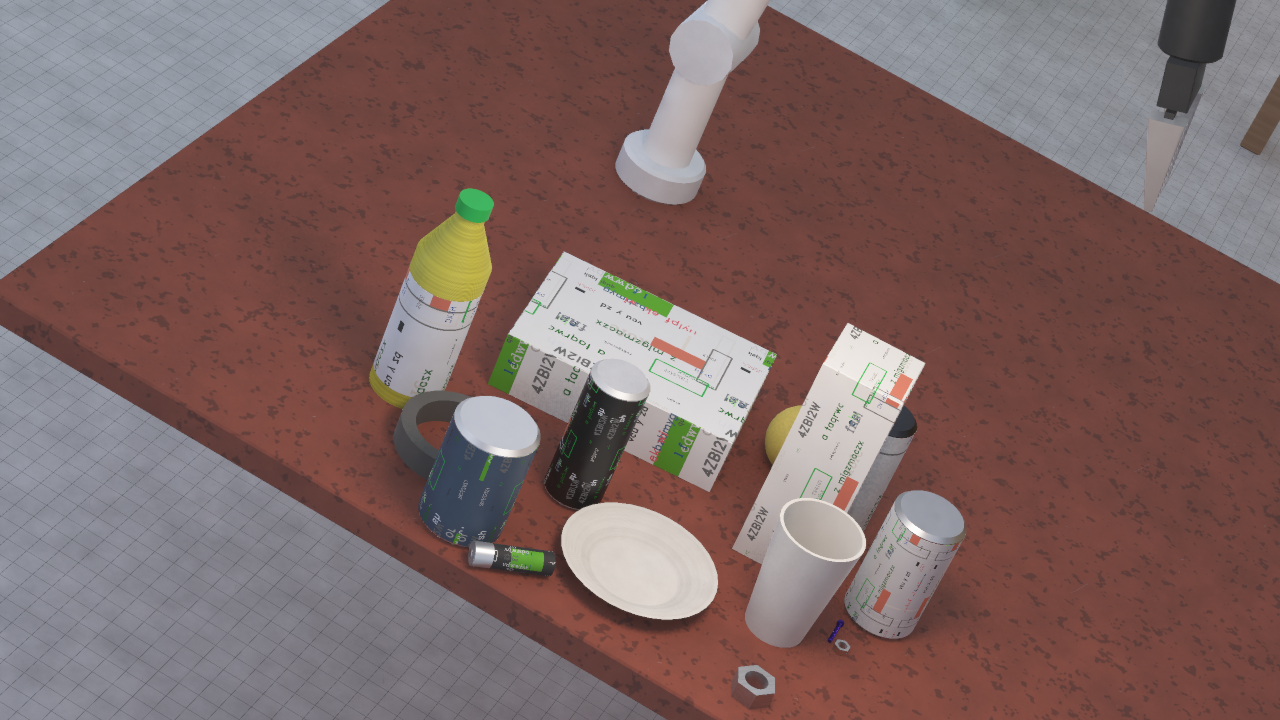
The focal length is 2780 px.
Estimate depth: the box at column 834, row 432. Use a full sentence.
In this image, the depth of the box at column 834, row 432 is roughly 2.33 m.

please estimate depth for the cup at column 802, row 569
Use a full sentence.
The z-distance from the camera to the cup at column 802, row 569 is 2.28 m.

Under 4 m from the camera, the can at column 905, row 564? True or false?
true

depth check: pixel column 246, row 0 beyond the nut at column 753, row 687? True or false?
true

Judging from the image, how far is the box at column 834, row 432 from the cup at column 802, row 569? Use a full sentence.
The straight-line distance between the box at column 834, row 432 and the cup at column 802, row 569 is 0.13 m.

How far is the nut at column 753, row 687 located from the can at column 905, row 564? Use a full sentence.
Measured in 3D, the distance from the nut at column 753, row 687 to the can at column 905, row 564 is 0.18 m.

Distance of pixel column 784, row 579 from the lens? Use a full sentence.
The distance between the lens and pixel column 784, row 579 is 2.30 m.

